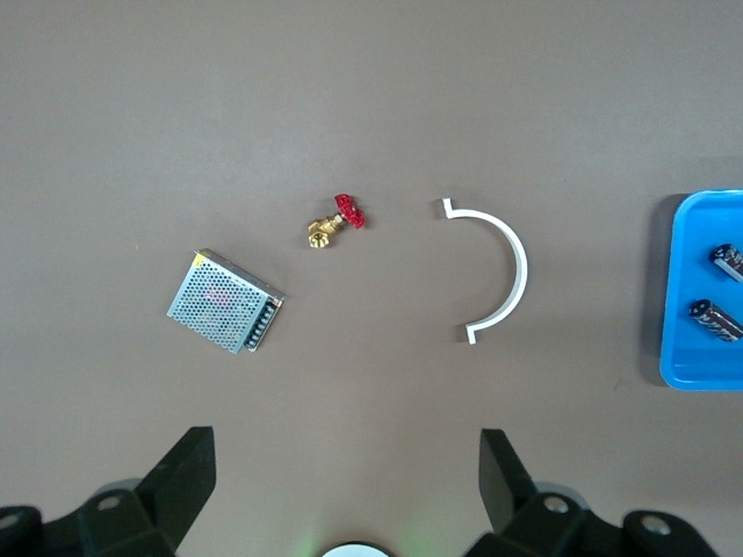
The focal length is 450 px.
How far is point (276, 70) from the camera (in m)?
0.579
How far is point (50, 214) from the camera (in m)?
0.629
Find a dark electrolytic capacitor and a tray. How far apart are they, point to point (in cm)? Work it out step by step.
Dark electrolytic capacitor: at (702, 310), depth ≈ 58.8 cm
Tray: at (698, 362), depth ≈ 61.8 cm
Offset across the image ≈ 7.6 cm
Depth offset = 61.8 - 58.8 = 3.0 cm
Straight-line distance = sqrt(offset across the image^2 + depth offset^2) = sqrt(7.6^2 + 3.0^2) = 8.2 cm
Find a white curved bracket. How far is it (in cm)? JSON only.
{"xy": [453, 214], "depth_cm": 57.9}
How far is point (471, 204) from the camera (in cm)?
59.8
